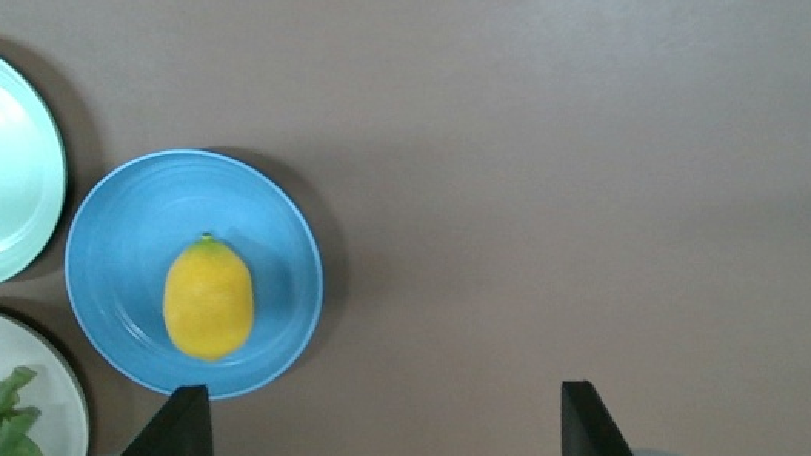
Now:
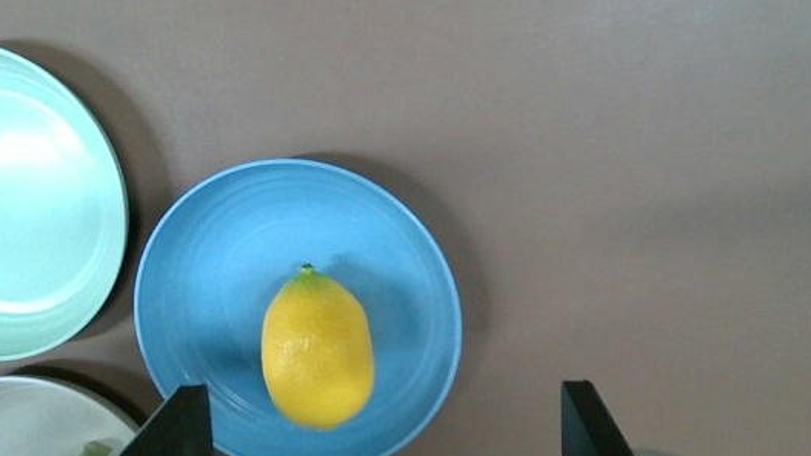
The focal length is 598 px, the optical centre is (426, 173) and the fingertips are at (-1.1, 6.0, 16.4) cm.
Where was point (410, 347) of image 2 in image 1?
[284, 303]
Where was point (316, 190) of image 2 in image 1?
[218, 176]
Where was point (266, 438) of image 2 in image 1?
[164, 369]
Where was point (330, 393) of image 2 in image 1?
[214, 333]
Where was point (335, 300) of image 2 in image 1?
[226, 262]
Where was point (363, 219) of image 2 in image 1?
[255, 202]
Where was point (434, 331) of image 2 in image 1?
[304, 293]
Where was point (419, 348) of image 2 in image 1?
[292, 305]
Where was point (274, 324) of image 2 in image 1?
[175, 277]
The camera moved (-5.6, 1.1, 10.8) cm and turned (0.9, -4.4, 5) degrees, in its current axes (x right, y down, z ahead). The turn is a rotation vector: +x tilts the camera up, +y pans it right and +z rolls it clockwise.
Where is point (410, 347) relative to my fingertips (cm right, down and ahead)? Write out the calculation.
Match in image 1: (284, 303)
Lens distortion: small
Without the rotation = (284, 303) rotated by (-0.9, 4.4, -5) degrees = (343, 321)
Parallax in x = 343 - 410 = -67 px
Pixels from centre = 343 - 426 = -83 px
Depth = (focal length · move right - pixels from centre · move ahead) / parallax = (598 · (-5.6) - (-83) · 10.8) / (-67) = (-3348.8 - (-896.4)) / (-67) = -2452.4 / (-67) = 36.6 cm
Right of the camera = (x - centre x) · depth / focal length = (410 - 426) · 36.6 / 598 = -1.0 cm
Down from the camera = (y - centre y) · depth / focal length = (347 - 173) · 36.6 / 598 = 10.6 cm
Offset = (right, down, depth) - fingertips = (-1.0, 10.6, 36.6) - (-1.1, 6.0, 16.4) = (0.1, 4.6, 20.2) cm
Is that point where the fingertips would close? no
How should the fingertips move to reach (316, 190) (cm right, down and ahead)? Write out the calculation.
Match in image 1: (218, 176)
Lens distortion: small
Without the rotation = (218, 176) rotated by (-0.9, 4.4, -5) degrees = (270, 201)
Parallax in x = 270 - 316 = -46 px
Pixels from centre = 270 - 426 = -156 px
Depth = (focal length · move right - pixels from centre · move ahead) / parallax = (598 · (-5.6) - (-156) · 10.8) / (-46) = (-3348.8 - (-1684.8)) / (-46) = -1664 / (-46) = 36.2 cm
Right of the camera = (x - centre x) · depth / focal length = (316 - 426) · 36.2 / 598 = -6.7 cm
Down from the camera = (y - centre y) · depth / focal length = (190 - 173) · 36.2 / 598 = 1.0 cm
Offset = (right, down, depth) - fingertips = (-6.7, 1.0, 36.2) - (-1.1, 6.0, 16.4) = (-5.6, -5.0, 19.8) cm
Is that point where the fingertips would close? no
